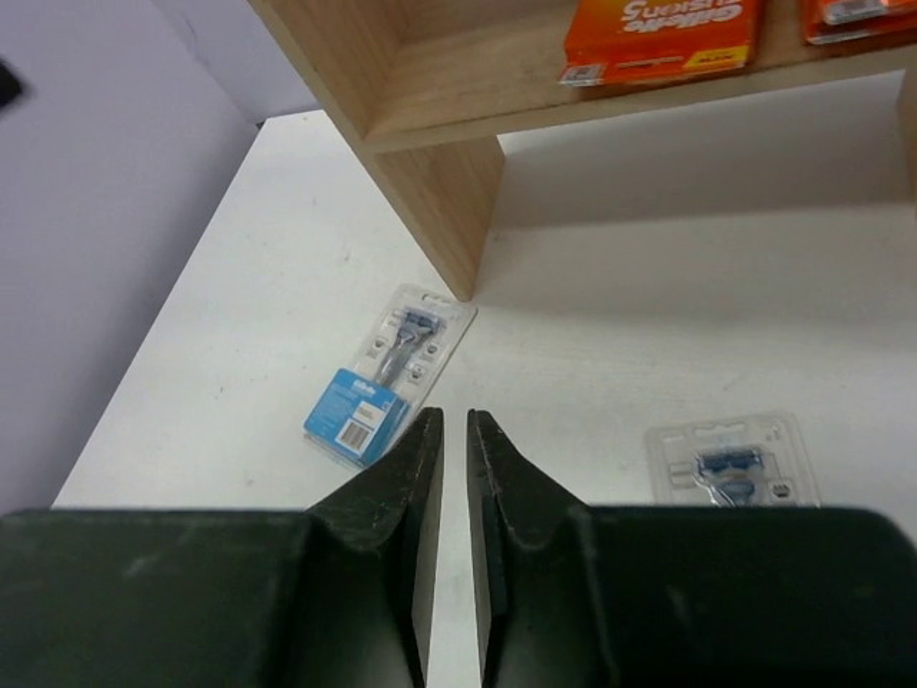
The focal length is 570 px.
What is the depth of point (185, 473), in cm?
60.2
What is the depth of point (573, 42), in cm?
32.4
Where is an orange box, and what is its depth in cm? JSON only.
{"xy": [622, 42], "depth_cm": 30.8}
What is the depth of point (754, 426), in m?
0.407
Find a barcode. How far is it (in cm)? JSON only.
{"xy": [354, 436], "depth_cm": 51.3}
